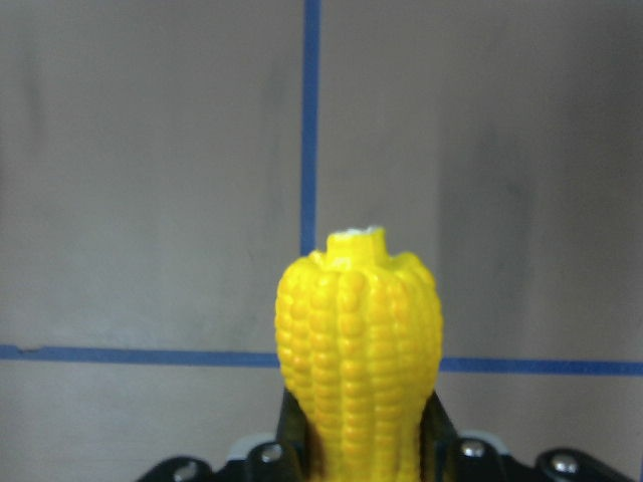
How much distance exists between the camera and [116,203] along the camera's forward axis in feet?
0.949

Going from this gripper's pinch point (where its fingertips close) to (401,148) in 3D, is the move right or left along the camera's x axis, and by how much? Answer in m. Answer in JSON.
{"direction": "right", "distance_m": 0.036}

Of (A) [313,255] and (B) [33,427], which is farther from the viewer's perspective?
(B) [33,427]

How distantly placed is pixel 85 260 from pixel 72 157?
64 millimetres

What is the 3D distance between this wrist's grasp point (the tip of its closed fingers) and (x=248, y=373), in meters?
0.155

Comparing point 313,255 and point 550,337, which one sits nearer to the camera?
point 313,255

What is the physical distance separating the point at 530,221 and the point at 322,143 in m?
0.139

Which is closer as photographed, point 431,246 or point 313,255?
point 313,255

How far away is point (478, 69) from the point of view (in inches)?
11.03

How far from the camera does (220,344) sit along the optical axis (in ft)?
0.982

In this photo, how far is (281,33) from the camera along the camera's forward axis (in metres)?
0.278

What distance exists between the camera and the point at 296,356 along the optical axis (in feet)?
0.413

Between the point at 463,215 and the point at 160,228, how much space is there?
18.9 cm

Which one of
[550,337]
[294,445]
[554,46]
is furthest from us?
[550,337]

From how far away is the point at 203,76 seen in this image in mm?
281

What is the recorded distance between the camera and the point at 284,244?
29.2 cm

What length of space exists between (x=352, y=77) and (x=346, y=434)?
0.714 ft

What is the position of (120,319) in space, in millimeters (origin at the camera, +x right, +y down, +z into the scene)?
(-129, 49, 298)

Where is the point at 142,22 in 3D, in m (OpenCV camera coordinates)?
(-0.108, -0.131, 0.277)

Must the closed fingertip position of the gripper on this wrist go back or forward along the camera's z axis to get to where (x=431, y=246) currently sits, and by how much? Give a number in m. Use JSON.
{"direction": "forward", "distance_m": 0.132}

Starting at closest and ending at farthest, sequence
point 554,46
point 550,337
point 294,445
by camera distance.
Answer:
1. point 294,445
2. point 554,46
3. point 550,337

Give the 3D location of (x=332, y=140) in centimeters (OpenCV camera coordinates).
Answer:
(0.6, -6.3, 28.5)

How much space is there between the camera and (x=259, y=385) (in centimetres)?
30.2

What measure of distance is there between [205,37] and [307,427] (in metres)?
0.239

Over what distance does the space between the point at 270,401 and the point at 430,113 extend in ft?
0.681

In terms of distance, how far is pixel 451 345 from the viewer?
0.299 m

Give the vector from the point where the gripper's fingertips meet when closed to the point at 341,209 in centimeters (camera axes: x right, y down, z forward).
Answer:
(-0.1, -7.8, 12.9)
